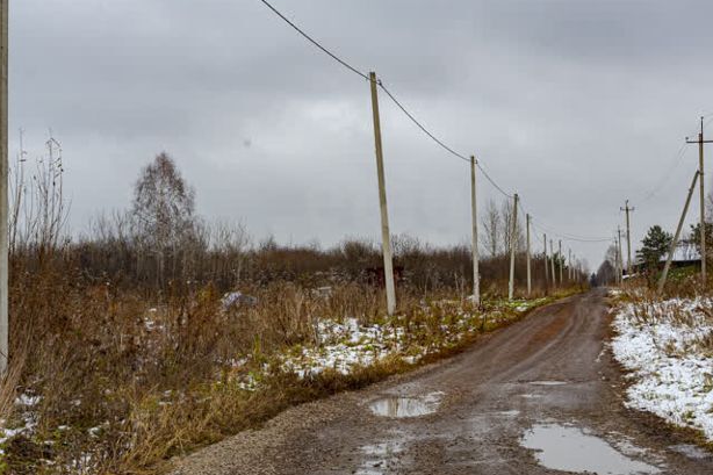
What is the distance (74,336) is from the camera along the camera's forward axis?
8.59m

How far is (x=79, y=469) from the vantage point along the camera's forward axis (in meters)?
5.74

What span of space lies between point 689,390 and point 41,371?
7.86 meters

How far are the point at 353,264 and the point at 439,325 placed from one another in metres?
39.7

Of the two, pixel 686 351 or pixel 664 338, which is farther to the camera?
pixel 664 338

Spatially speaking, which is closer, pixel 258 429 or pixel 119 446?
pixel 119 446

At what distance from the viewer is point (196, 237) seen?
3527cm

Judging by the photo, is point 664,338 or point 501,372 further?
point 664,338

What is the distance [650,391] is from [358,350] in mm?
5808

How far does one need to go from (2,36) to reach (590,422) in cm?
745

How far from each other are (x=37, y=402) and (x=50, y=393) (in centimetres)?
14

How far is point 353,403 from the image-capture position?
9838mm

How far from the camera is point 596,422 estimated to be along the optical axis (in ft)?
27.2

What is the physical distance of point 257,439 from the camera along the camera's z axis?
24.6ft

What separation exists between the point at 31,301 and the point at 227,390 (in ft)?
8.17

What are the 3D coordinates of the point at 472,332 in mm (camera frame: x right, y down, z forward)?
(3284, 2689, 20054)

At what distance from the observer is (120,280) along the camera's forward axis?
12.3 m

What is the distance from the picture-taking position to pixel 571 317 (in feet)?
84.3

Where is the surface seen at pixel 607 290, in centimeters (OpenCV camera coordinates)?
(1992, 423, 5532)

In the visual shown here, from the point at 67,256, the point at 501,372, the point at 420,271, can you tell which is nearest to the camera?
the point at 67,256

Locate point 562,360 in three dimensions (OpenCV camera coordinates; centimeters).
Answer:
(419, 250, 1430)

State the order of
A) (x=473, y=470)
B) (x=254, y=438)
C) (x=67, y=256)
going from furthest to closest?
(x=67, y=256), (x=254, y=438), (x=473, y=470)

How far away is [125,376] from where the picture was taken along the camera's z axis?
857 centimetres
